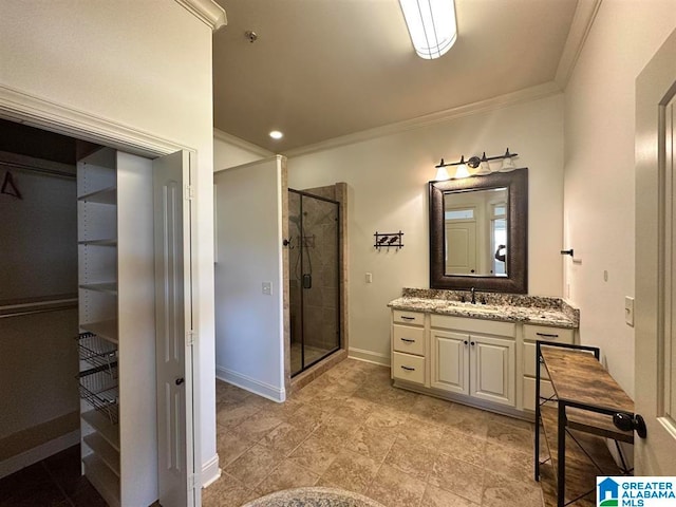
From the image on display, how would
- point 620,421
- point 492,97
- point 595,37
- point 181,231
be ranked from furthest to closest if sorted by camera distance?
point 492,97 → point 595,37 → point 181,231 → point 620,421

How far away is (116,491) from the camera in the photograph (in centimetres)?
151

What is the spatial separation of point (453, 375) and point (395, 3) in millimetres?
2884

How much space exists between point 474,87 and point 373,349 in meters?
3.04

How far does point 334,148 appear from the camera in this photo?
12.2ft

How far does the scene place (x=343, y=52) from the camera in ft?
6.72

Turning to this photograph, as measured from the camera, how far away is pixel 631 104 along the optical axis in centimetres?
122

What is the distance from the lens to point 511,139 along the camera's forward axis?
8.73 ft

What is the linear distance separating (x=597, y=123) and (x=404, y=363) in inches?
93.7

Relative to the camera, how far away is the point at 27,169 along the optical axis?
1925 mm

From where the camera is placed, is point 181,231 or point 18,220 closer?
point 181,231

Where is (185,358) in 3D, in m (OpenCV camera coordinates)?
(-0.76, 0.52, 1.35)

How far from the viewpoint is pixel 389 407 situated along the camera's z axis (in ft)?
8.13

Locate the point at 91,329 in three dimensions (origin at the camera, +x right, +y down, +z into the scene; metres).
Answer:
(-1.50, 0.46, 1.65)

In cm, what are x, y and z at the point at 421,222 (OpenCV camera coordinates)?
(98, -36, 314)

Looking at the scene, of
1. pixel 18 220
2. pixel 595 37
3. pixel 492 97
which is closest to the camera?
pixel 595 37

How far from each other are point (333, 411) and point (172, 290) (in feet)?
5.82

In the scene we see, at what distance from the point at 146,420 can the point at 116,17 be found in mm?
2062

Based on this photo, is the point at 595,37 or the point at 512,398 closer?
the point at 595,37

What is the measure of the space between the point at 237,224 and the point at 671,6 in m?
2.96

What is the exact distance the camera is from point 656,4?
1008 millimetres

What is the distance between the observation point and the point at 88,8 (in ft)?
3.82

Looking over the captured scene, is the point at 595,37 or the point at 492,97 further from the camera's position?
the point at 492,97
